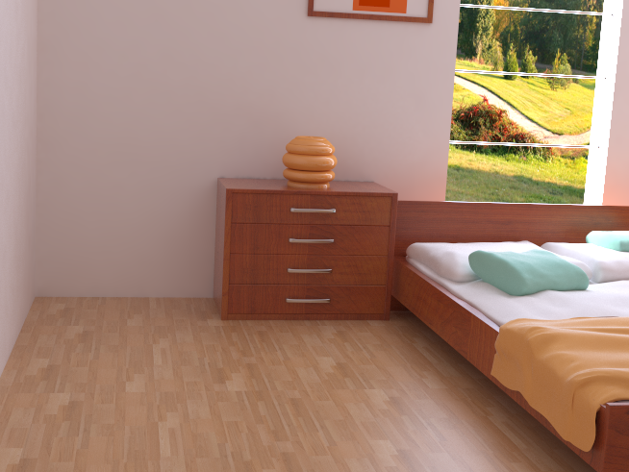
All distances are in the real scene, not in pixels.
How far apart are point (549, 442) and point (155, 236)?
220cm

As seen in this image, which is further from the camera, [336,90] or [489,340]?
[336,90]

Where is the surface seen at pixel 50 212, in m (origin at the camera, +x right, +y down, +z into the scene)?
(-1.29, -0.11, 4.12)

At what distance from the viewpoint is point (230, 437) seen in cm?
270

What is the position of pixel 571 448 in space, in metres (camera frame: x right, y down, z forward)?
(0.75, 0.62, 2.56)

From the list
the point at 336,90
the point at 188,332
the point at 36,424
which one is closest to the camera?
the point at 36,424

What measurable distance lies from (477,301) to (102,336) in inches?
61.7

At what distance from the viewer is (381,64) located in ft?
14.2

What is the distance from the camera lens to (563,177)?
6828 millimetres

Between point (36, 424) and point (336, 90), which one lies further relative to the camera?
point (336, 90)

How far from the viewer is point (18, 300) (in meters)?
3.54

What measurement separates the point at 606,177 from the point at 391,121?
1.24 metres

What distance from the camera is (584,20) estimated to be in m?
6.61

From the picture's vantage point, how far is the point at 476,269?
3638 millimetres

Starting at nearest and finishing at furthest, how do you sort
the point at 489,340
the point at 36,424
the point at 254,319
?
the point at 36,424 → the point at 489,340 → the point at 254,319

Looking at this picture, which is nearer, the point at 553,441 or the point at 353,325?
the point at 553,441

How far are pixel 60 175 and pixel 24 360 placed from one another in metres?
1.13

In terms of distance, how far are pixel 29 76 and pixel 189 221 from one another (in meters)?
1.07

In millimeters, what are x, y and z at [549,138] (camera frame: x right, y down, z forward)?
(1835, -763, 6765)

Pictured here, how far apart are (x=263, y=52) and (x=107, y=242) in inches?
48.1

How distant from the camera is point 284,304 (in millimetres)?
4028

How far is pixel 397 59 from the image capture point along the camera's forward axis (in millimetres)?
4333

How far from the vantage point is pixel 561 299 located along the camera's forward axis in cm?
342
